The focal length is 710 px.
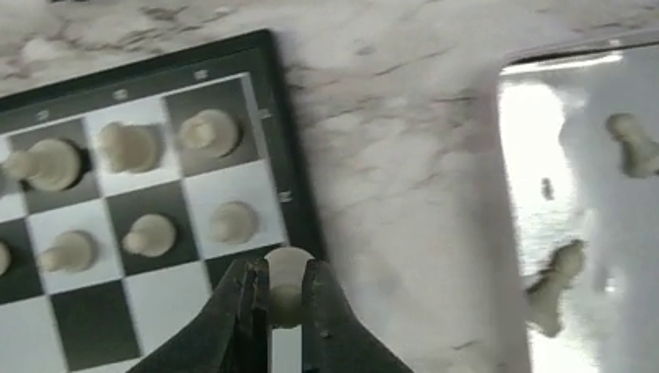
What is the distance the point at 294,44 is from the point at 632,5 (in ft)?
0.422

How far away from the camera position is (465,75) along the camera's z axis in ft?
0.896

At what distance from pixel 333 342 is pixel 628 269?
0.685 feet

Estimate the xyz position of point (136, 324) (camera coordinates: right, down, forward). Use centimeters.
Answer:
(-7.4, 5.3, 27.0)

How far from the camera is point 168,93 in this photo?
264mm

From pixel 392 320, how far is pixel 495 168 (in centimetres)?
7.2

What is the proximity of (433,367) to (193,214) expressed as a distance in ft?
0.366

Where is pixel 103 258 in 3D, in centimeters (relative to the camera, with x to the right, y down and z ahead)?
(-8.7, 2.7, 26.9)

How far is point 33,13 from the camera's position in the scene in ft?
0.927

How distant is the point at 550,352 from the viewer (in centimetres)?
27.6

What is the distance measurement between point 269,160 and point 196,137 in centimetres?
2.9

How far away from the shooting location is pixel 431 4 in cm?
27.2

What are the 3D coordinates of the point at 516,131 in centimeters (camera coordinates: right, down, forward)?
(7.1, -2.1, 27.2)

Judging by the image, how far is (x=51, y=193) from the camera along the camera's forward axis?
0.269 metres

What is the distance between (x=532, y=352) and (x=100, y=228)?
17.4 centimetres

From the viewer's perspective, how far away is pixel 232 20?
27.8 centimetres

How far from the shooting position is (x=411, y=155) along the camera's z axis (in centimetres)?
27.6

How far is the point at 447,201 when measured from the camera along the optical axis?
10.88 inches
